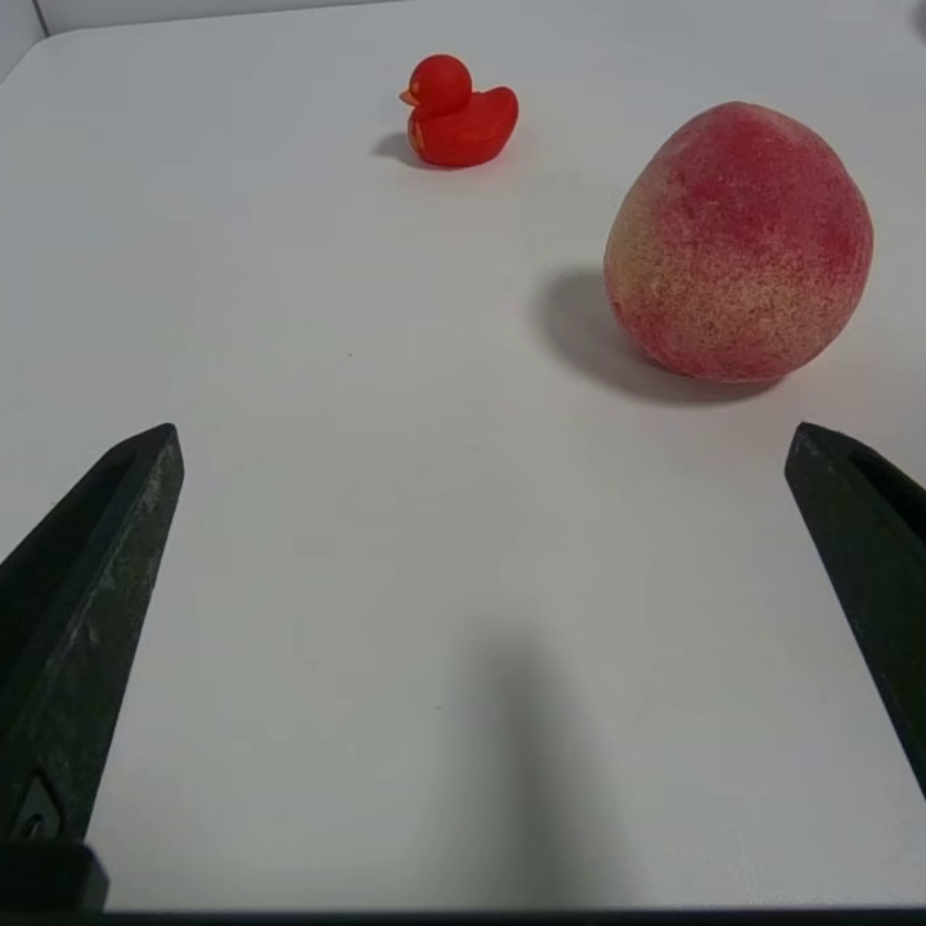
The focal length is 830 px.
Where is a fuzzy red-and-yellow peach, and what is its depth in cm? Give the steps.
Position in the image: (737, 245)
Opposite edges: (636, 179), (845, 325)
Apparent span = sqrt((845 - 636)^2 + (325 - 179)^2) = 255 px
Real span ≈ 7.2 cm
Depth = focal length * real span / apparent span = 830 * 7.2 / 255 = 23.4 cm
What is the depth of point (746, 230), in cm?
21.9
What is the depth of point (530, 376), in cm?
27.3
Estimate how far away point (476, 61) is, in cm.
46.1
